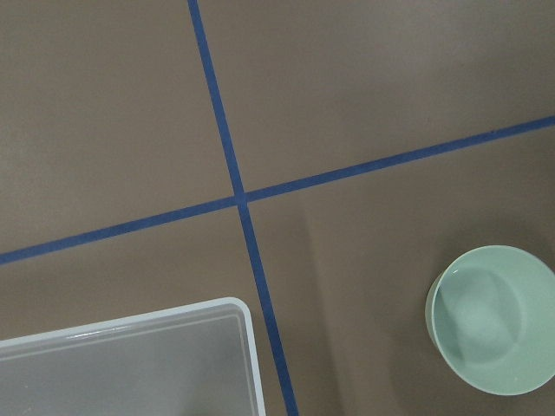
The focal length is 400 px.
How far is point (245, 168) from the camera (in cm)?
39.4
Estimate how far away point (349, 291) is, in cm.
37.5
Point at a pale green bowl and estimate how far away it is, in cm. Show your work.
Position in the image: (490, 305)
Edge pixels: (490, 246), (490, 393)
Apparent span = 393 - 246 = 147 px
Real span: about 12.5 cm
Distance = focal length * real span / apparent span = 400 * 12.5 / 147 = 34.0 cm
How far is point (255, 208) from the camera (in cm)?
38.7
